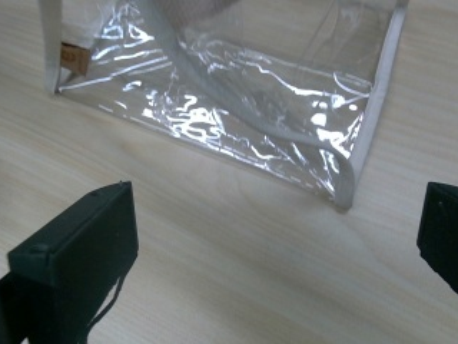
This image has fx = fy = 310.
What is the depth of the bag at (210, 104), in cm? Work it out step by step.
Physical span ≈ 22.7 cm
Opposite edges: (85, 104), (381, 104)
Span in pixels = 381 - 85 = 296 px
Distance from the camera = focal length · physical span / span in pixels = 310 · 22.7 / 296 = 23.8 cm
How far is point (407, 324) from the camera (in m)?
0.168
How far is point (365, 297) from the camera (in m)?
0.175
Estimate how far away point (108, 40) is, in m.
0.270
